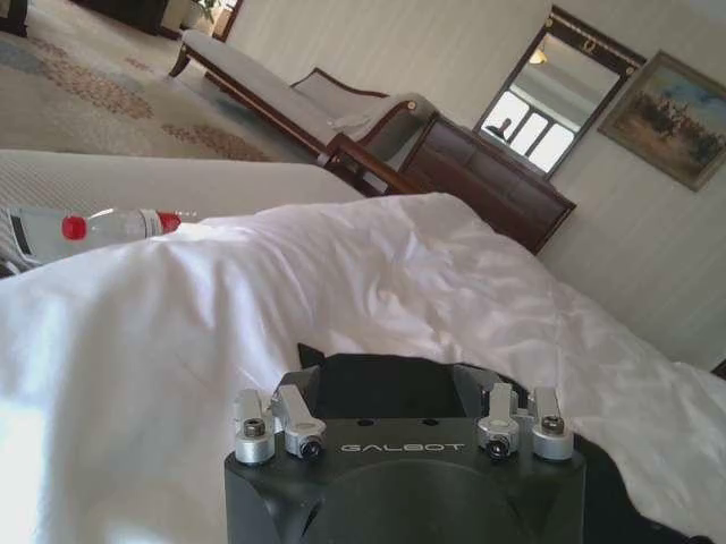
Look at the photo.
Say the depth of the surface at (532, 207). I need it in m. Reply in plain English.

Estimated at 2.98m.

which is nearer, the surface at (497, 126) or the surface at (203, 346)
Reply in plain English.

Pretty sure it's the surface at (203, 346).

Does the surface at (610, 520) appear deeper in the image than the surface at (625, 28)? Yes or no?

no

